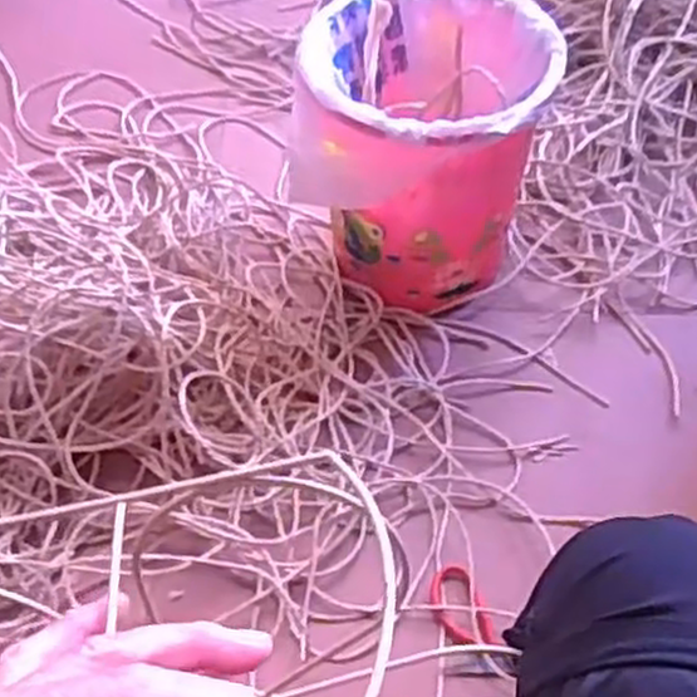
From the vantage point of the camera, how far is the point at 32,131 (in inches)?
49.59

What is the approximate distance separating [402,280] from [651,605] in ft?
2.167

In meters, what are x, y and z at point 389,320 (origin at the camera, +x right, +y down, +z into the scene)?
(0.044, -0.028, 1.055)

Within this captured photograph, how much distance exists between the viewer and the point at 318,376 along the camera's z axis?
3.248 ft

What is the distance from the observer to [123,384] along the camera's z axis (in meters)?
0.956

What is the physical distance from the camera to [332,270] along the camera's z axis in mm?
1109

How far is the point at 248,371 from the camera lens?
99.8 centimetres

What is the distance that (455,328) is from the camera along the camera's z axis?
41.37 inches

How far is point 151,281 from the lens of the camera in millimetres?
890

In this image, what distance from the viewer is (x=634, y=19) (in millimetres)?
1202

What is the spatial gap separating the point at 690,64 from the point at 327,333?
564mm

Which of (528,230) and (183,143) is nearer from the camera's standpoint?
(528,230)

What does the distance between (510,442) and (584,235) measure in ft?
0.922

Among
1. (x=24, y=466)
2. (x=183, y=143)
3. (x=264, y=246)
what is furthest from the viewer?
(x=183, y=143)

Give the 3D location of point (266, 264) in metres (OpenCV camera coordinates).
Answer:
(-0.091, -0.092, 1.098)

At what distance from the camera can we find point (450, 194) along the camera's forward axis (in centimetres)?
93.9

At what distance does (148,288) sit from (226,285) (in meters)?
0.180

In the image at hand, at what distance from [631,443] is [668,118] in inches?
17.51

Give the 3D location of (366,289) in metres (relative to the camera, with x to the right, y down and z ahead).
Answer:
(0.019, -0.063, 1.076)

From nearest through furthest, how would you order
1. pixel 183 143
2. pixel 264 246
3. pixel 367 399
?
pixel 367 399
pixel 264 246
pixel 183 143

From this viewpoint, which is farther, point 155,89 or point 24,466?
point 155,89

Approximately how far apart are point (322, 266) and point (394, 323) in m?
0.118
